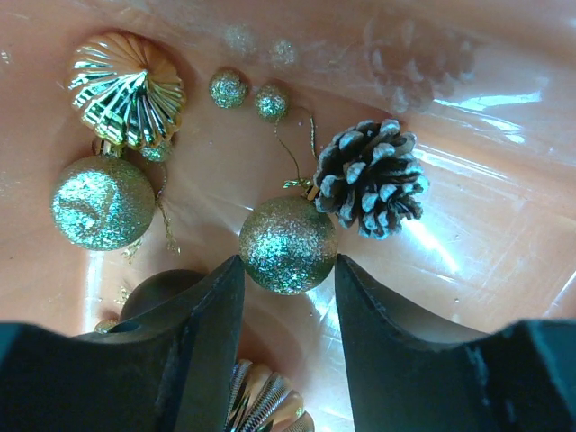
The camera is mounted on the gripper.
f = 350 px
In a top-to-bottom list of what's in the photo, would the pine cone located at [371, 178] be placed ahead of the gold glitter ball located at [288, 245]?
yes
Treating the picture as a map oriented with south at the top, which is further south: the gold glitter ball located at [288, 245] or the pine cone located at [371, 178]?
the pine cone
